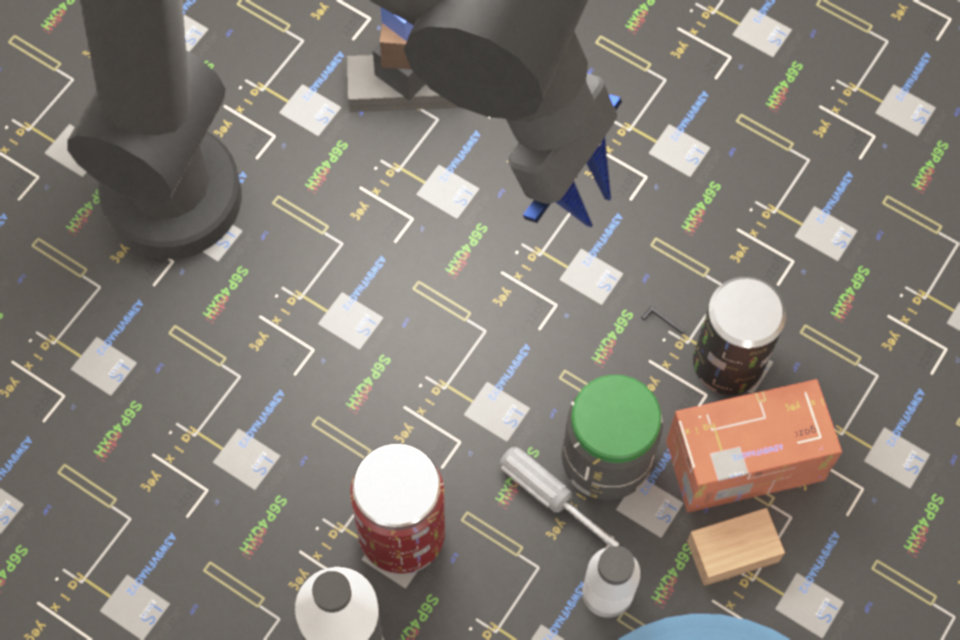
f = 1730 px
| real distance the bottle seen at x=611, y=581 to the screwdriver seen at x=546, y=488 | 0.13 m |
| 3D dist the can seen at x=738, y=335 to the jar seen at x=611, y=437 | 0.14 m |
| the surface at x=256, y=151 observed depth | 1.67 m |
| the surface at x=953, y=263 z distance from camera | 1.63 m |
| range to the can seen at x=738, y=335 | 1.47 m |
